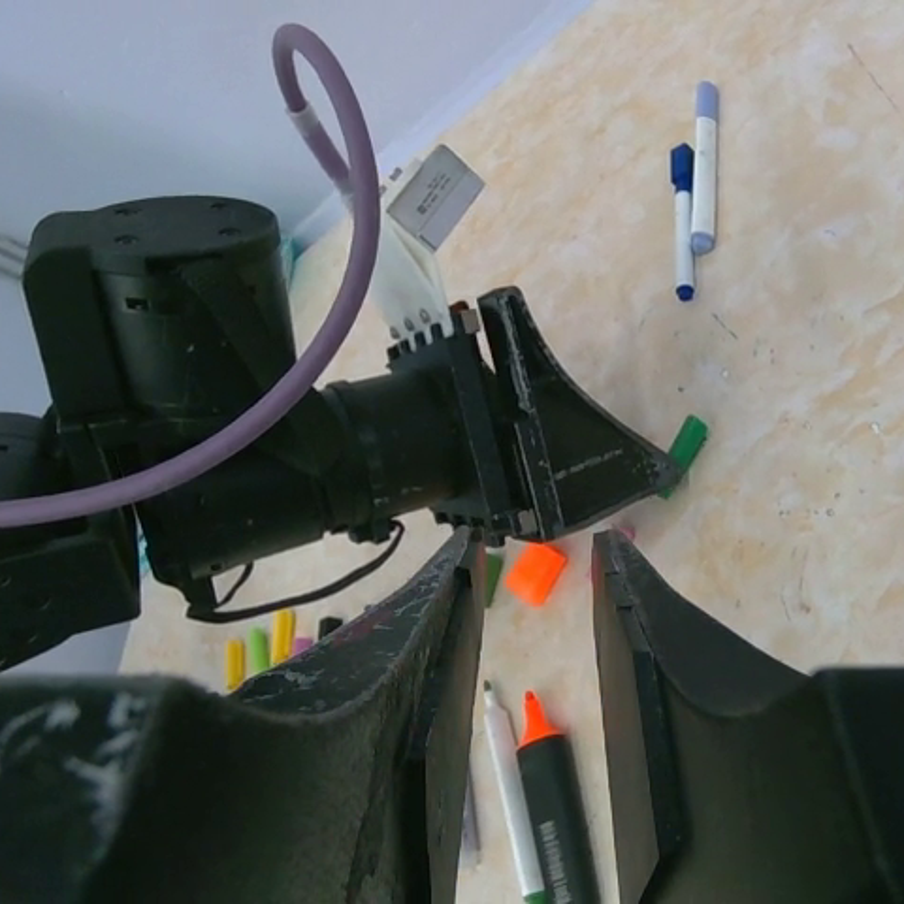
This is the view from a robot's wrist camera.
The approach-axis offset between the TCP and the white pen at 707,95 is 37.0 cm.
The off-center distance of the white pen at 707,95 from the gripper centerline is 9.4 cm to the right.
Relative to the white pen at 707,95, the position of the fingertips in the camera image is lower.
